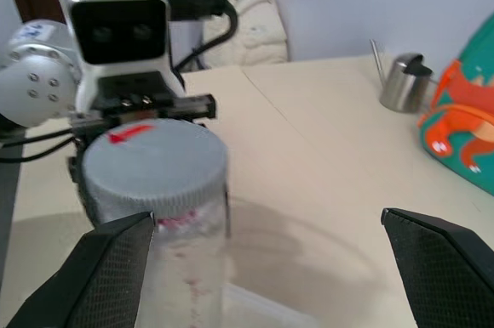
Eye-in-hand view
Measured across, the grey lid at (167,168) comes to 5 centimeters.
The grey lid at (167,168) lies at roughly 11 centimeters from the camera.
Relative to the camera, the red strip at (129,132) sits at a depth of 13 centimeters.
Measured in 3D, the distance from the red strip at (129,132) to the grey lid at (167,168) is 3 centimeters.
